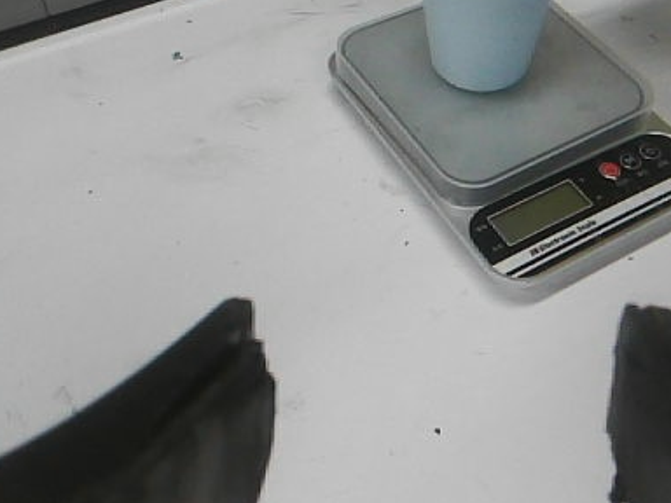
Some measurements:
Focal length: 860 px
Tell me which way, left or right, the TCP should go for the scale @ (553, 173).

Right.

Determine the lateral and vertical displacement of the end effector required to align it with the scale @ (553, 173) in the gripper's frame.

5.9 centimeters to the right and 9.1 centimeters down.

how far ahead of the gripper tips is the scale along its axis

33.0 centimeters.

